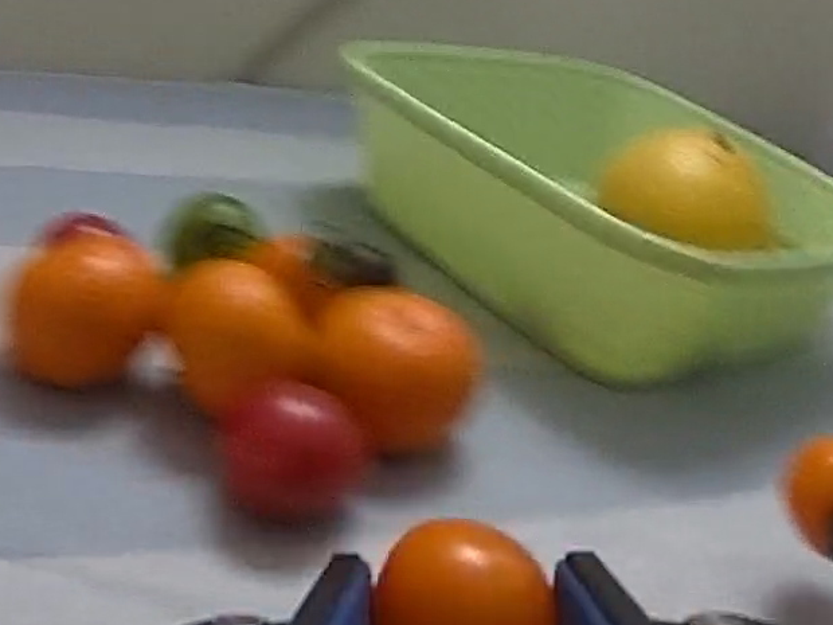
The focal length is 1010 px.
**Is the red tomato near x=292, y=444 too wide to fit in a gripper that opens to 20 millimetres? Write 1 for yes and 0 for no.**
1

**Which way, up or down in the image, would the red tomato near x=292, y=444 have to slide to end up at the light green basket near x=487, y=152?**
up

**Which side of the red tomato near x=292, y=444 is the light green basket near x=487, y=152 on in the image, left or right?**
right

